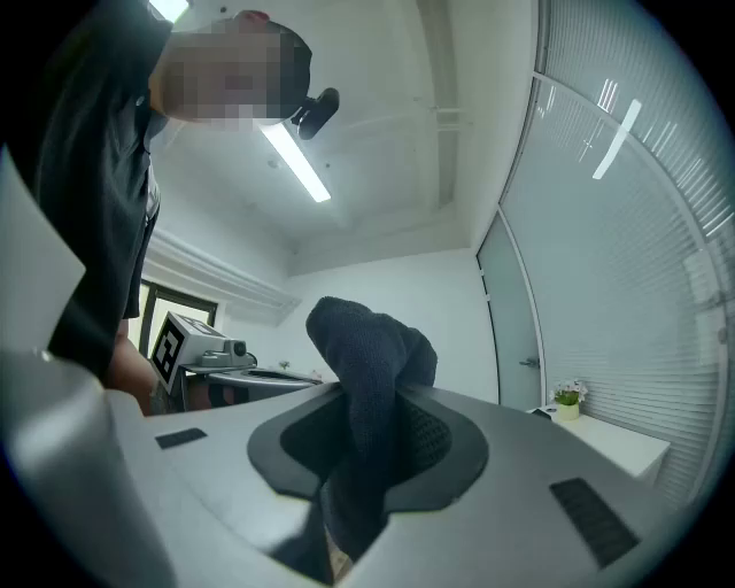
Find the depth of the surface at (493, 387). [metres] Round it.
1.55 metres, roughly.
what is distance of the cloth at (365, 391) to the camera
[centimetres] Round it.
Estimated at 8 centimetres.
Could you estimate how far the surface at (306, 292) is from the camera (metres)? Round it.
Looks like 2.84 metres.
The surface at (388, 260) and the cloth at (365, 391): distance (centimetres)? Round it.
They're about 248 centimetres apart.
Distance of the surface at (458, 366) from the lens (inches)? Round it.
The depth is 69 inches.
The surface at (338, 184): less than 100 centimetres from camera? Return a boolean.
false
